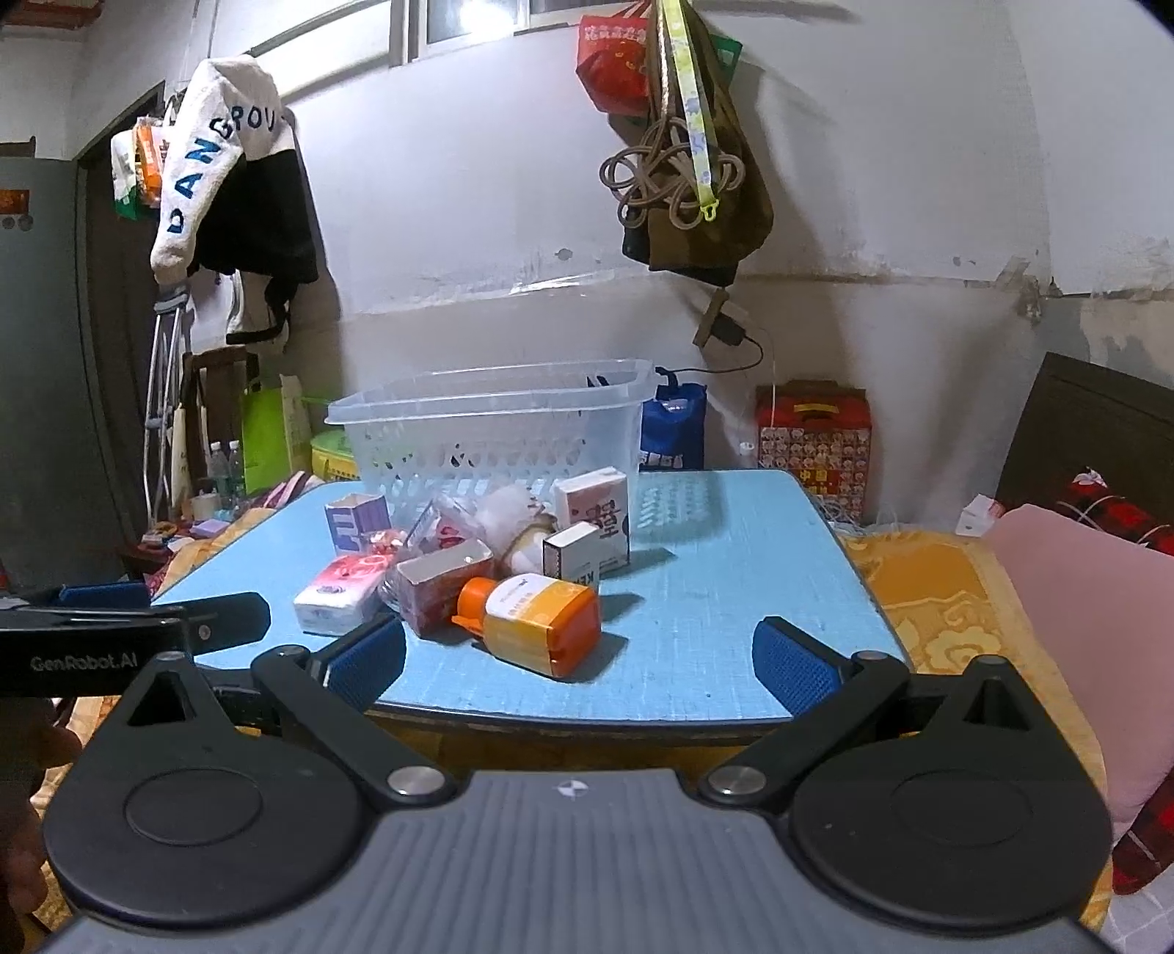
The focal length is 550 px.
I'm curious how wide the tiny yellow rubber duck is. Tiny yellow rubber duck not visible.
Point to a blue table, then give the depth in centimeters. (x=704, y=616), 32.6 centimetres
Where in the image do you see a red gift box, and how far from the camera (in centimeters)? (x=815, y=434), 108.3 centimetres
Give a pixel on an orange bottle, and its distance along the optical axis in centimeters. (x=539, y=613), 27.6 centimetres
